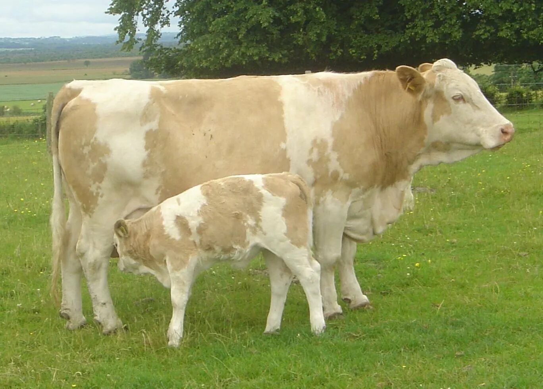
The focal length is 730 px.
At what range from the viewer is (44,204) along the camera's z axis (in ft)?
40.9

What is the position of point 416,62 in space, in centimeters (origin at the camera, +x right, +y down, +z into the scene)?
(573, -521, 2861)

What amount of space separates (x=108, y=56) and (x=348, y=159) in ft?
242

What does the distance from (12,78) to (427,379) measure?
61.8 meters

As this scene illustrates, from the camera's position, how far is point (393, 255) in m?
9.09

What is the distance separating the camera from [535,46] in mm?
27375

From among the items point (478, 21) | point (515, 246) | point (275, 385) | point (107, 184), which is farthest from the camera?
point (478, 21)

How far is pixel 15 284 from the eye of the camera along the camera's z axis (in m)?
8.31

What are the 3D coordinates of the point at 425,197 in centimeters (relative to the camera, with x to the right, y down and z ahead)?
(254, 4, 1202)

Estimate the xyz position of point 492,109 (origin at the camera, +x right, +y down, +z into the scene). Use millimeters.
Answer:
(2138, -823, 7023)

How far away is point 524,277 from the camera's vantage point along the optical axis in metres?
7.68

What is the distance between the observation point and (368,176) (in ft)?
22.9

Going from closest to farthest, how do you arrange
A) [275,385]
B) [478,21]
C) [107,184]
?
1. [275,385]
2. [107,184]
3. [478,21]

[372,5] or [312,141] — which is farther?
[372,5]

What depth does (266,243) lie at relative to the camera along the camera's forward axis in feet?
19.7

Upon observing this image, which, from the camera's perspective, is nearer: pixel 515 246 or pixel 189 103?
pixel 189 103

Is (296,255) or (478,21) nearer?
(296,255)

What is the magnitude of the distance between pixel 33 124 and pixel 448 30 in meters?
15.6

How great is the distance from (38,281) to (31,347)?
2193 mm

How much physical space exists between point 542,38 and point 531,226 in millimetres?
16807

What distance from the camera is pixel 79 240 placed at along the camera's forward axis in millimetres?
6828

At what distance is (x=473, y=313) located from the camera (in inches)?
260

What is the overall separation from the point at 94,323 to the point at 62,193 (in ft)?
4.20
